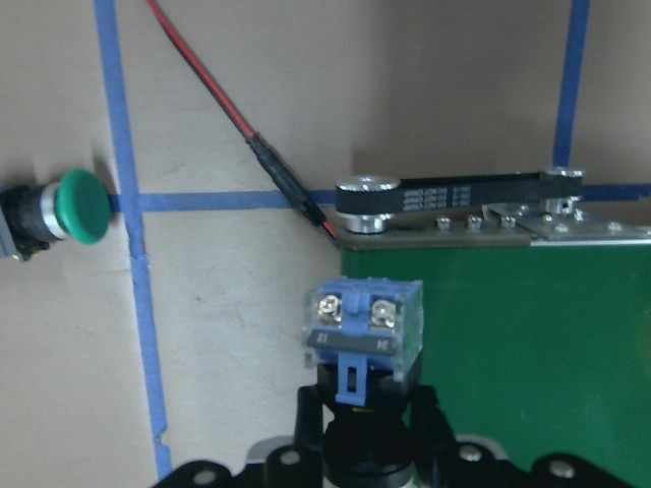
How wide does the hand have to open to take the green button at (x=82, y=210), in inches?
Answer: 1.1 inches
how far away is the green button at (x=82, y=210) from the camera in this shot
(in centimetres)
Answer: Looks like 23.2 centimetres.
